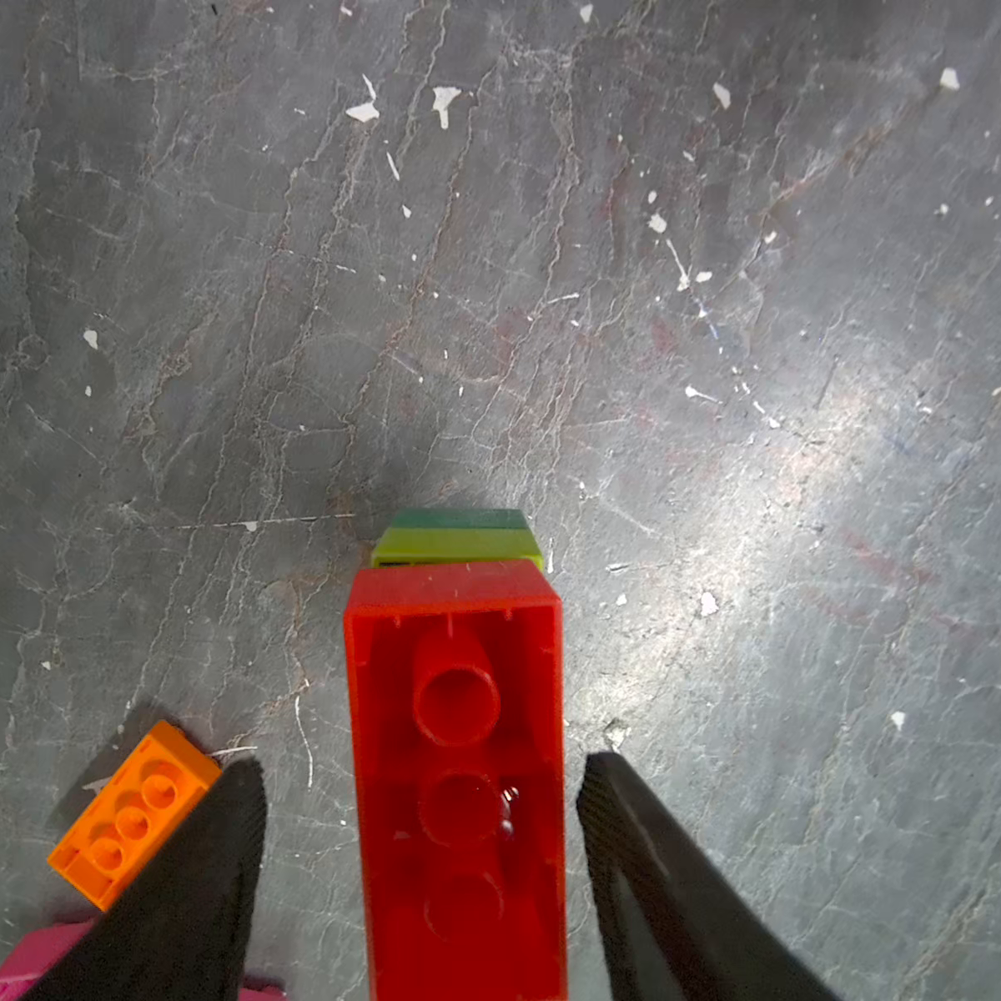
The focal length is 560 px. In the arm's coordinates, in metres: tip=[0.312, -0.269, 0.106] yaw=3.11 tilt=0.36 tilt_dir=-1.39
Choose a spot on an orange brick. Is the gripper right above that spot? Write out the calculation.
Orange brick: at (161, 783)
Going straight down, the gripper lands at: (424, 796)
Error right in the image ≈ -0.100 m
Error up in the image ≈ -0.061 m, after correcting for the viewing angle (in raw pixels, the point is above the landing spot)
Image right, in the arm's axes = (cos(yaw), sin(yaw)) = (cos(3.11), sin(3.11)) = (-1.000, 0.032)
Image up, in the arm's axes = (-sin(yaw), cos(yaw)) = (-0.032, -1.000)
Move = error right × image right + error up × image up = -0.100 × (-1.000, 0.032) + (-0.061) × (-0.032, -1.000) = (0.102, 0.058) m
Target = tip + move = (0.312, -0.269) + (0.102, 0.058) = (0.414, -0.211) m
Distance to move = √(0.102² + 0.058²) = 0.117 m
Lined up (within 0.02 m)? 0.117 ≥ 0.02, so no
